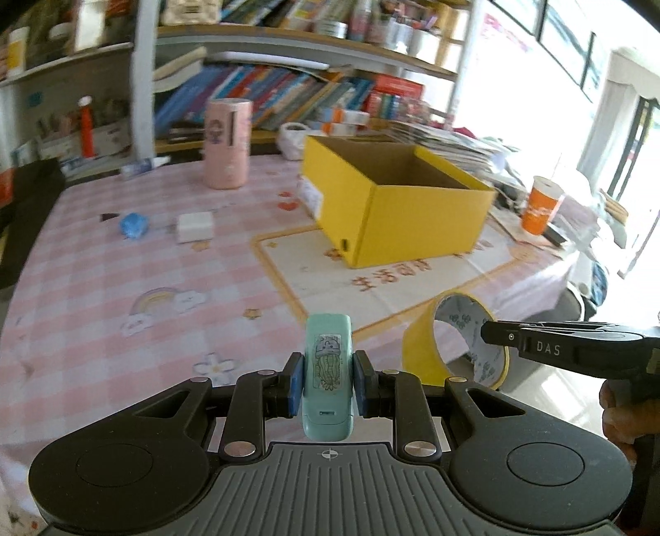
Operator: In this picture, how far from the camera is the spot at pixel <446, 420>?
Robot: 83 millimeters
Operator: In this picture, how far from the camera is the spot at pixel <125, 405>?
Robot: 202 millimeters
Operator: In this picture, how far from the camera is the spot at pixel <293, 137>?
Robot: 674 millimeters
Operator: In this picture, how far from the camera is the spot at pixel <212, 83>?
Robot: 597 millimeters
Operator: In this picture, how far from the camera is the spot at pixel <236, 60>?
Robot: 570 millimeters
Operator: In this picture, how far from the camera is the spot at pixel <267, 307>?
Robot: 322 millimeters
